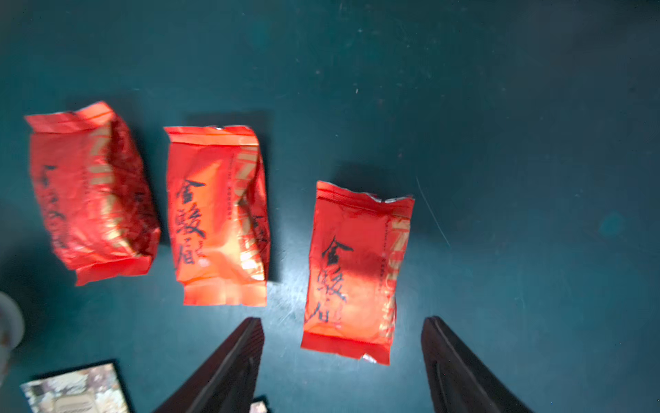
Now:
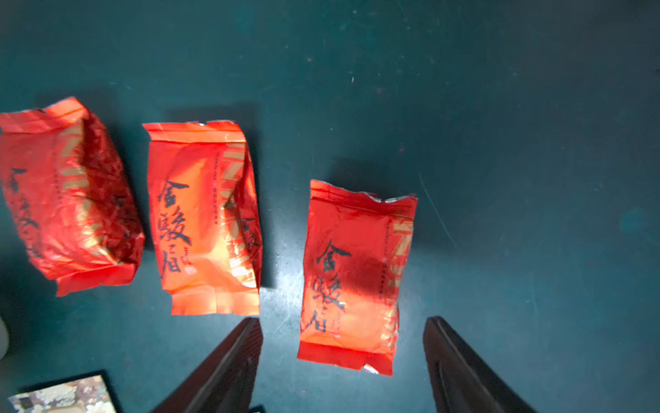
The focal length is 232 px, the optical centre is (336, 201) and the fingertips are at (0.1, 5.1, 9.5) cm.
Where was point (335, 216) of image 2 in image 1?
[339, 214]
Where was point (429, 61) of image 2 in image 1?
[426, 76]
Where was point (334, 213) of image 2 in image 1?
[338, 212]
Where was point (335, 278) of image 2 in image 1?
[338, 271]
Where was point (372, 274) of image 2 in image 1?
[372, 268]
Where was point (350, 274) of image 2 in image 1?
[352, 267]
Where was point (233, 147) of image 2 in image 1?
[246, 149]
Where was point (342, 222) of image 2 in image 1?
[345, 220]
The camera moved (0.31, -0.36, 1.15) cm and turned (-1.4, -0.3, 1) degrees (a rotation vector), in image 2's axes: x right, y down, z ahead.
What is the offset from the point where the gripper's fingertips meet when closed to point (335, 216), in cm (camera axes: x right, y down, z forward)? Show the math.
In image 1: (339, 214)
Lens distortion: small
Without the rotation = (339, 214) rotated by (1.4, 0.3, -1) degrees = (340, 208)
Disparity in y = 208 − 216 = -8 px, too small to triangulate
Depth by eye ≈ 12.1 cm
Right of the camera = (x − centre x) × depth / focal length = (335 − 336) × 12.1 / 232 = -0.1 cm
Down from the camera = (y − centre y) × depth / focal length = (216 − 201) × 12.1 / 232 = 0.8 cm
From the fingertips = (right, down, depth) − fingertips = (-0.1, 0.8, 12.1) − (0.1, 5.1, 9.5) = (-0.2, -4.3, 2.6) cm
Would closing now pinch that exact spot? no
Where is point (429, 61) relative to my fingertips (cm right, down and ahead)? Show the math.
In image 1: (426, 76)
Lens distortion: small
Without the rotation = (426, 76) rotated by (1.4, 0.3, -1) degrees = (426, 67)
Disparity in y = 67 − 61 = 6 px, too small to triangulate
Depth by eye ≈ 12.6 cm
Right of the camera ≈ 5.0 cm
Down from the camera ≈ -7.1 cm
From the fingertips = (right, down, depth) − fingertips = (5.0, -7.1, 12.6) − (0.1, 5.1, 9.5) = (4.9, -12.2, 3.1) cm
Would closing now pinch that exact spot? no
